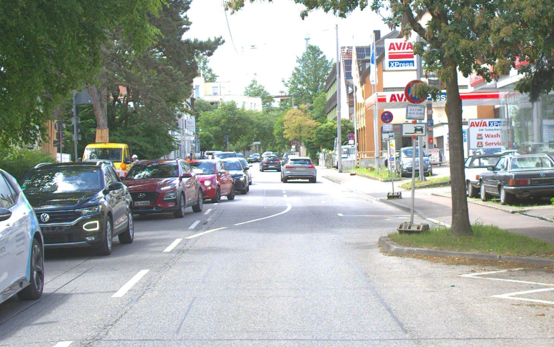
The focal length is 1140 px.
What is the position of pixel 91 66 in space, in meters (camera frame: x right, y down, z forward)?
(-6.05, -3.46, 37.25)

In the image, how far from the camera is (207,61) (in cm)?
5079

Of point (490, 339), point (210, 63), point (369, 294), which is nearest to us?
point (490, 339)

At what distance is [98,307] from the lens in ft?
37.5

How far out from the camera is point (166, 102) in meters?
67.0

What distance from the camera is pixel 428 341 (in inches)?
363

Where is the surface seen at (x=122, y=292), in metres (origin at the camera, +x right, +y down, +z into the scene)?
(-1.72, 1.31, 12.67)

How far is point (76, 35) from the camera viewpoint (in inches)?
1344

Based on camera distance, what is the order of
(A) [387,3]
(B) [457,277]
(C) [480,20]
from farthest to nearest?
(A) [387,3] > (C) [480,20] > (B) [457,277]

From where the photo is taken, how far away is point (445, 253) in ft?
54.2

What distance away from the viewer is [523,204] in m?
29.4

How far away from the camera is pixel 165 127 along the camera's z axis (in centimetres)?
7740

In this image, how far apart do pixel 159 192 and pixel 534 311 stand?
1903 centimetres

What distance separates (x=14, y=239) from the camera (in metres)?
11.2

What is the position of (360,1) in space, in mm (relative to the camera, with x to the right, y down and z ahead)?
(1330, -2733, 18199)

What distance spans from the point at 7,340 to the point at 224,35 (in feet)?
145

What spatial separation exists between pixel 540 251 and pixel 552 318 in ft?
19.2

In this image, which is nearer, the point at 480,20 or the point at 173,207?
the point at 480,20

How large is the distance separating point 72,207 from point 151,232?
5.50 metres

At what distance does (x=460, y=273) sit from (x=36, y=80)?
74.5 ft

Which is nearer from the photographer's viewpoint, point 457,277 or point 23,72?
point 457,277

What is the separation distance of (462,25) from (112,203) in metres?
6.25
